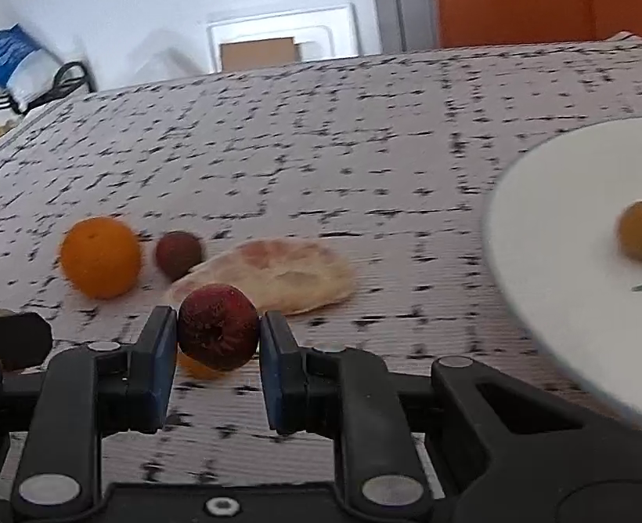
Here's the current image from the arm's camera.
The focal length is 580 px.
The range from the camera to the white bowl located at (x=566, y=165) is 26.0cm.
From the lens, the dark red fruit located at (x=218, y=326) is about 12.8cm away.
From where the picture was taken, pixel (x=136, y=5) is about 169.2cm away.
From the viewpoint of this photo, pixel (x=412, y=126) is 38.3cm away.
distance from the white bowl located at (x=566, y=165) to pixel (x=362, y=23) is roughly 154.4cm
